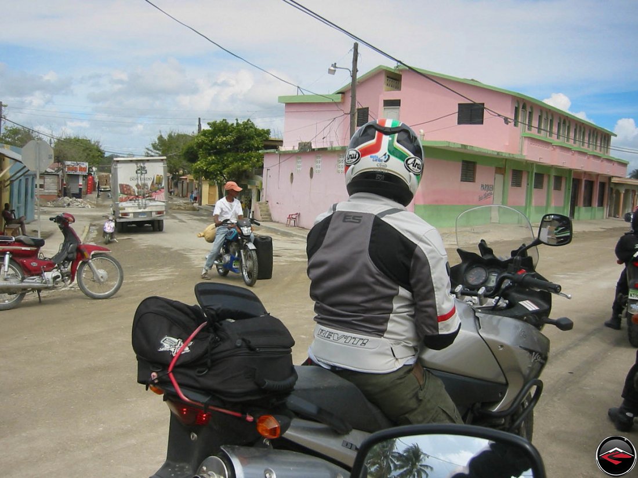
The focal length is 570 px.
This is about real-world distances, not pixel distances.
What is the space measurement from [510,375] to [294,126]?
3231 centimetres

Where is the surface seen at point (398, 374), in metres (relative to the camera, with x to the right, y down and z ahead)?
(0.30, 0.52, 2.19)

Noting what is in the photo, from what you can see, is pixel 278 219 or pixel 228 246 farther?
pixel 278 219

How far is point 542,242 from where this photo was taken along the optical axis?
3.33 m

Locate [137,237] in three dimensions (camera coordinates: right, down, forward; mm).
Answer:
(-6616, -64, 20938)

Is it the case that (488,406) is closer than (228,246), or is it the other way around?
(488,406)

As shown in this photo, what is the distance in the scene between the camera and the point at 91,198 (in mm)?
58938

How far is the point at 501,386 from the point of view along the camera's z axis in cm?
281

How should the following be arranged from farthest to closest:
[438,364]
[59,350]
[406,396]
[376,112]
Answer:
1. [376,112]
2. [59,350]
3. [438,364]
4. [406,396]

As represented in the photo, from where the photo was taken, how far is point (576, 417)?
14.5 ft

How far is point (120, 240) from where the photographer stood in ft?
65.1

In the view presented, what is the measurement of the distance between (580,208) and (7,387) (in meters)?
38.8

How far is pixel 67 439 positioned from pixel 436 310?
288 centimetres

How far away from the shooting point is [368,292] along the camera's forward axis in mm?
2180

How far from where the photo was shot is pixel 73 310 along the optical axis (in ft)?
26.9

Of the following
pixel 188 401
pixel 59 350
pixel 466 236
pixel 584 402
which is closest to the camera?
pixel 188 401

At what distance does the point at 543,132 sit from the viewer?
33.1 metres

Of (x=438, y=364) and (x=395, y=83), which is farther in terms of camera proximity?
(x=395, y=83)

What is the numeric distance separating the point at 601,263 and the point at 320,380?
45.6ft

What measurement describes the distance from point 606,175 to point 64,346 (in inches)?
1646

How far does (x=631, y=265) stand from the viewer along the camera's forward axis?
22.0 ft

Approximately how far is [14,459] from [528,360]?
10.1 feet

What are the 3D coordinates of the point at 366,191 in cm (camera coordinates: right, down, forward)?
(20, -20, 244)
